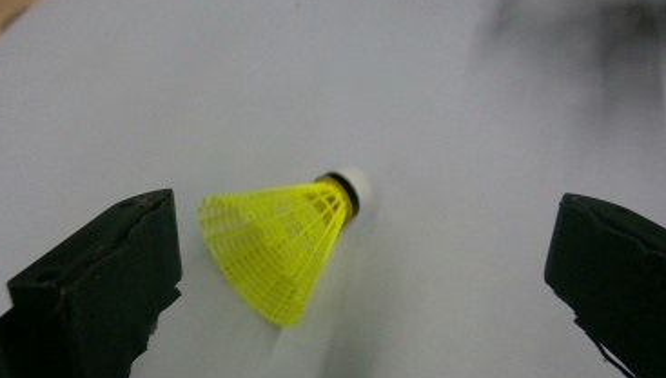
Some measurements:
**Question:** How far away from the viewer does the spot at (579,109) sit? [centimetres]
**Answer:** 25.3

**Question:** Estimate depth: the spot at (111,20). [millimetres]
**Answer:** 280

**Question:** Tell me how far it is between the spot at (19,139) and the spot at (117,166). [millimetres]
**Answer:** 65

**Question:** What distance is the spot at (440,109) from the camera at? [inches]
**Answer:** 9.8

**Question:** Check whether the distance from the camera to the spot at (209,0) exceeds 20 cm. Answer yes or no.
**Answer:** Yes.

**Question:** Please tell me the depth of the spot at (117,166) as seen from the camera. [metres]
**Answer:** 0.219

